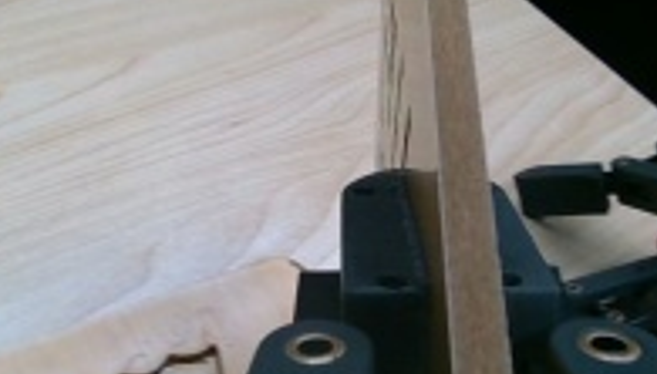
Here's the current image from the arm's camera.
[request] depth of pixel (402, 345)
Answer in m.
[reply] Pixel (402, 345) sits about 0.081 m away.
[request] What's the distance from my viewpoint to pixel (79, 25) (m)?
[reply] Somewhere near 0.341 m.
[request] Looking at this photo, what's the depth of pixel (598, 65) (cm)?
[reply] Roughly 45.6 cm from the viewpoint.
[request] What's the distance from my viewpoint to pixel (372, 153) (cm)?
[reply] That's 34.2 cm.
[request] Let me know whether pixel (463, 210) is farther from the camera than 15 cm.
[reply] no
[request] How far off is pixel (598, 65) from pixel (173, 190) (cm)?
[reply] 29.4 cm or so.
